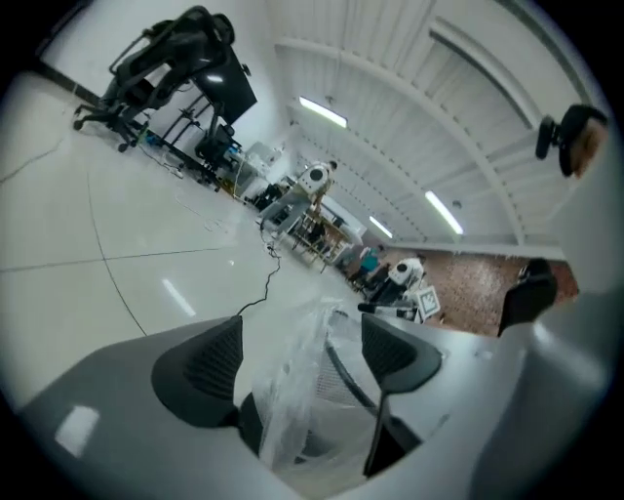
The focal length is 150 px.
The camera is separated from the surface at 349,129 by 2.9 m.
The real-world distance between the surface at 181,252 and the surface at 309,174 is approximately 1.8 m.
Between the surface at 358,120 and the surface at 247,273, the distance is 3.6 m.
The camera sees the surface at 387,174 at a depth of 3.4 m.
